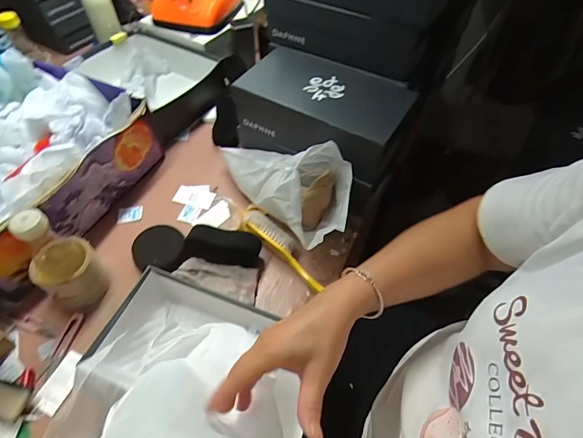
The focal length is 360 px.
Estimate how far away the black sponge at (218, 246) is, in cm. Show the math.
Opposite edges: (184, 240), (261, 250)
Real span ~ 13.4 cm
Span in the image = sqrt((261 - 184)**2 + (250 - 240)**2) = 78 px
Depth = focal length * real span / span in the image = 360 * 13.4 / 78 = 61.8 cm
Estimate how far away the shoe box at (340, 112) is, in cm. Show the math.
Opposite edges: (230, 86), (395, 135)
Real span ~ 32.3 cm
Span in the image = sqrt((395 - 230)**2 + (135 - 86)**2) = 172 px
Depth = focal length * real span / span in the image = 360 * 32.3 / 172 = 67.6 cm
